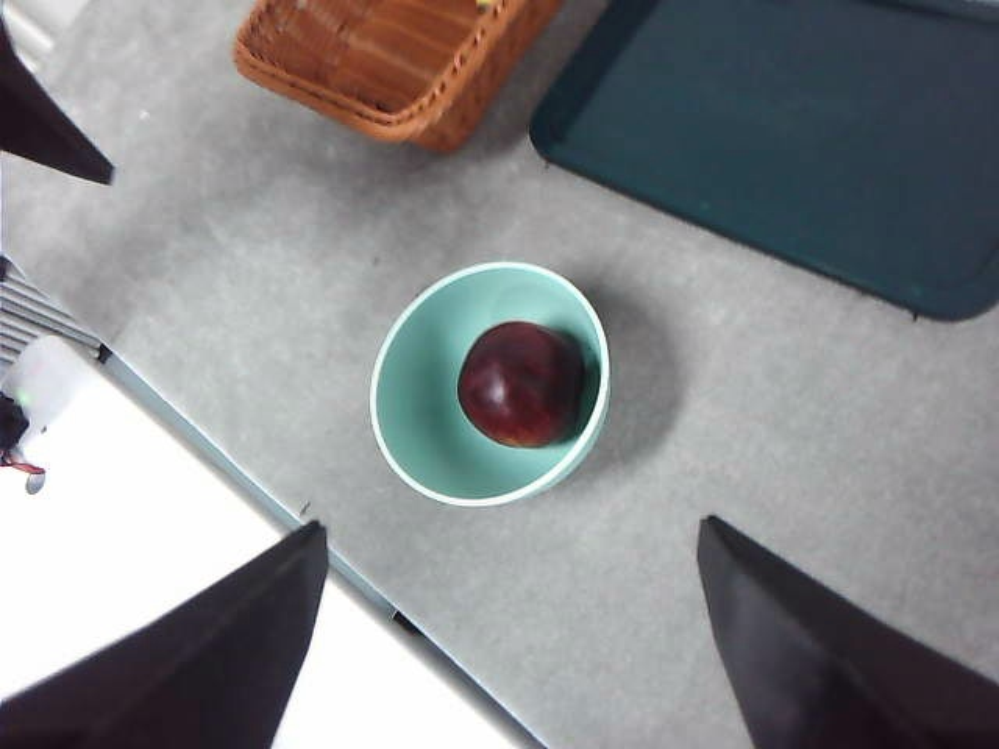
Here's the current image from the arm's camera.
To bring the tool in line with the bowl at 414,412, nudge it left.
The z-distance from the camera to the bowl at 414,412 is 35.4 centimeters.
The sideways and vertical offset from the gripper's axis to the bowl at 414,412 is 5.0 centimeters to the left and 7.5 centimeters down.
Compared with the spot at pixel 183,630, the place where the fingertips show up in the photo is higher.
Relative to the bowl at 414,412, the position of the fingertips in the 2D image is lower.
